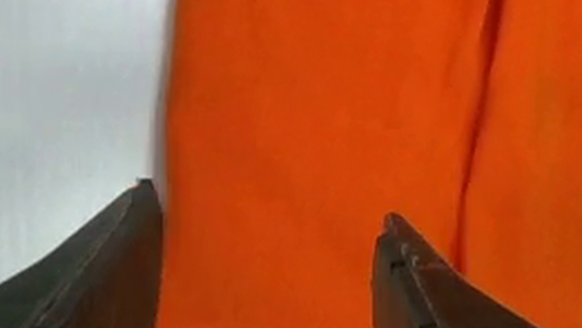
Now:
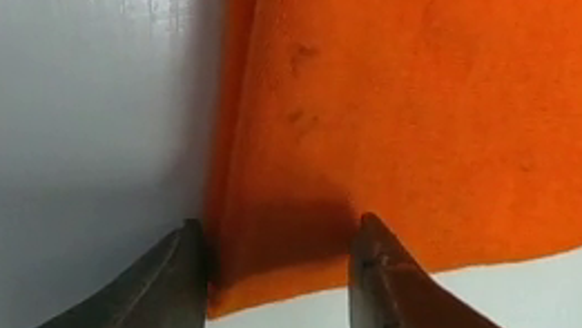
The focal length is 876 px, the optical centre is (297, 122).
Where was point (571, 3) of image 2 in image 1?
out of view
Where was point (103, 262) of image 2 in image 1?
on the gripper
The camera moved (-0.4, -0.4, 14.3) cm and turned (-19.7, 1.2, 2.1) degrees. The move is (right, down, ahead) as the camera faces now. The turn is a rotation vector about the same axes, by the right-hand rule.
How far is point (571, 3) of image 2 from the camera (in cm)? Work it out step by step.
Match in image 1: out of view, so can't triangulate
Depth ≈ 15.4 cm
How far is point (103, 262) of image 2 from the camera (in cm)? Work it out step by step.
Match in image 1: it moves with the camera, so can't triangulate
Depth ≈ 11.7 cm
